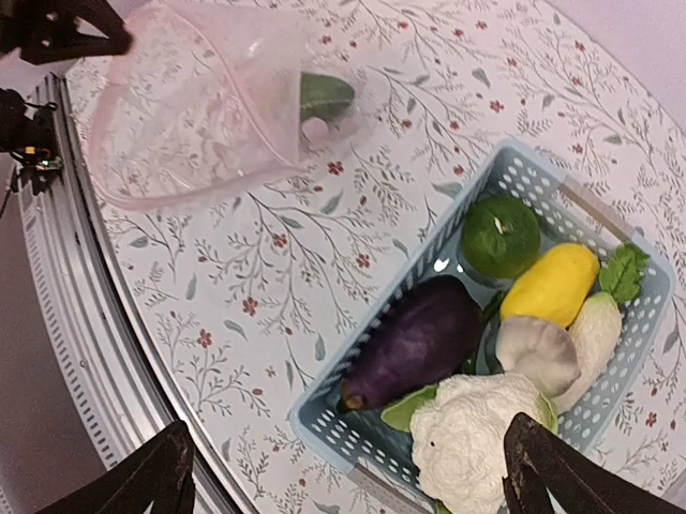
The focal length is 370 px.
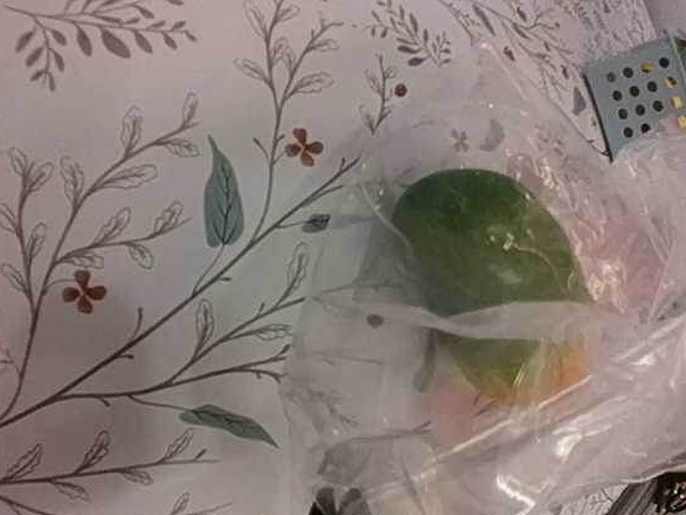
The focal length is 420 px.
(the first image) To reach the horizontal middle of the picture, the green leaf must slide left.
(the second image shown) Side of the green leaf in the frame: left.
